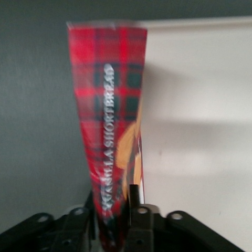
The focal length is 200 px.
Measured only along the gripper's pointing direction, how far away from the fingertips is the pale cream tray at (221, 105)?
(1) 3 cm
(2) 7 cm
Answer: (2)
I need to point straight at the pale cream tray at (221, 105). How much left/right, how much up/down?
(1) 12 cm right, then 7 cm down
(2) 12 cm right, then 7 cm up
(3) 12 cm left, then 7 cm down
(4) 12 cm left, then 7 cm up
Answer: (2)
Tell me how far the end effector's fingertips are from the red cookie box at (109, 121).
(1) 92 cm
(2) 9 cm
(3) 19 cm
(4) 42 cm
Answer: (2)
